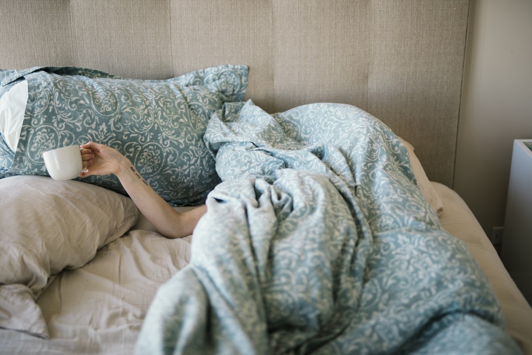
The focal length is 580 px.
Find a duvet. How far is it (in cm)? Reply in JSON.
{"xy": [319, 248], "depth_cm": 126.9}
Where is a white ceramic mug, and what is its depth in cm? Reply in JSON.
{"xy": [64, 162], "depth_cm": 151.1}
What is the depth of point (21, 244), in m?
1.405
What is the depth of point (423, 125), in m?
2.130
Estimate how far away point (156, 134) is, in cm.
181.2
